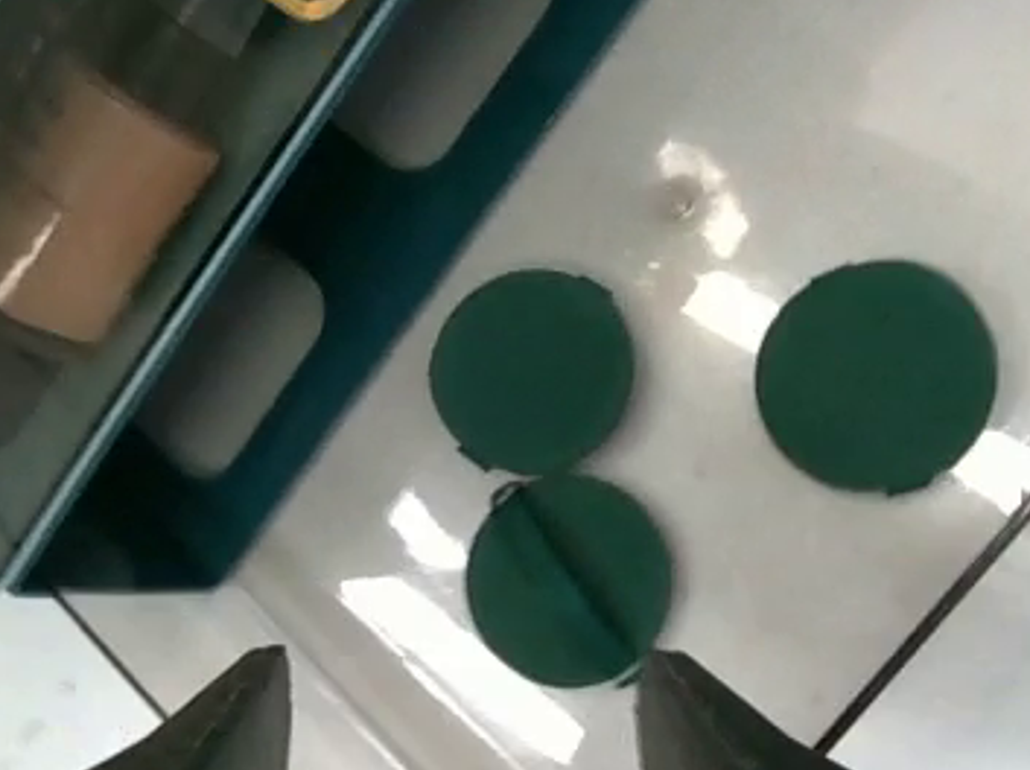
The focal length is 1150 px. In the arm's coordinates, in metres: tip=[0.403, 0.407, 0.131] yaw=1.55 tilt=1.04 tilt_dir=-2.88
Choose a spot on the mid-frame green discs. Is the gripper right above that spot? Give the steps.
Mid-frame green discs: at (532, 371)
Where the gripper would land: (716, 667)
Gap right in the picture ≈ -0.042 m
Gap up in the picture ≈ 0.075 m
Picture right, in the arm's axes = (cos(yaw), sin(yaw)) = (cos(1.55), sin(1.55)) = (0.021, 1.000)
Picture up, in the arm's axes = (-sin(yaw), cos(yaw)) = (-1.000, 0.021)
Move = gap right × picture right + gap up × picture up = -0.042 × (0.021, 1.000) + 0.075 × (-1.000, 0.021) = (-0.076, -0.040) m
New position = tip + move = (0.403, 0.407) + (-0.076, -0.040) = (0.327, 0.367) m
Length of the move = √((-0.076)² + (-0.040)²) = 0.086 m
Lined up (within 0.02 m)? 0.086 ≥ 0.02, so no
